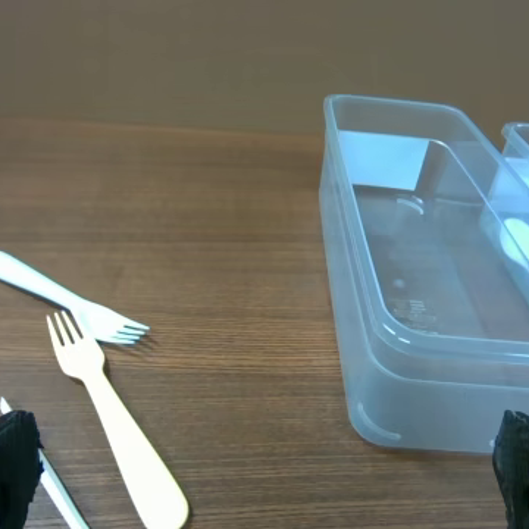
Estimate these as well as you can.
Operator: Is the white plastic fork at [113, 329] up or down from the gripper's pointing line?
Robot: down
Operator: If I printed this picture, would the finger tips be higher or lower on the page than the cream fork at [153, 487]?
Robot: higher
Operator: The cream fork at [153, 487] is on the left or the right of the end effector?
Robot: left
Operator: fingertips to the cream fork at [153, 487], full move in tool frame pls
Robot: 2.3 inches left / 5.3 inches down / 3.7 inches forward
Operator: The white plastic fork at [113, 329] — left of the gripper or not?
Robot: yes
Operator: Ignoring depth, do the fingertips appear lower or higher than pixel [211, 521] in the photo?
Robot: higher
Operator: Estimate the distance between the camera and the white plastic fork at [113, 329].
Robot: 12.6 inches
